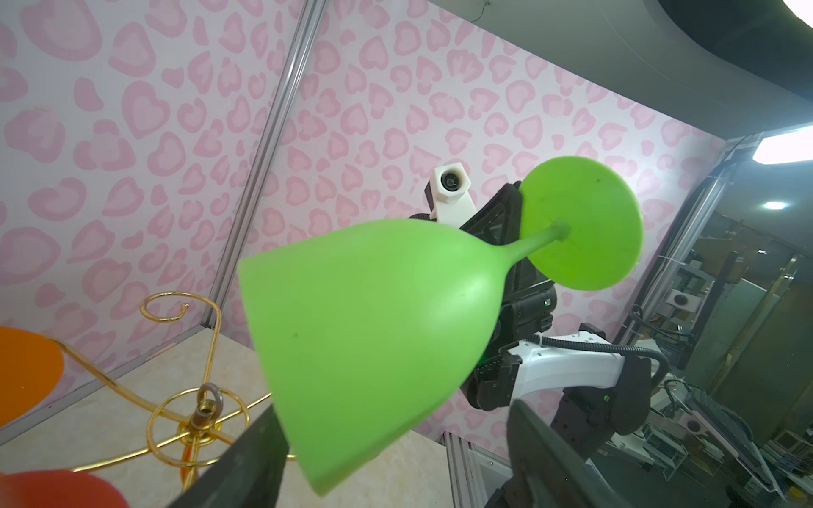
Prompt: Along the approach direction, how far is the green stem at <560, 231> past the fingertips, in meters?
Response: 0.091

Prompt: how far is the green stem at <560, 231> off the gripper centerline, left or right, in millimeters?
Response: right by 98

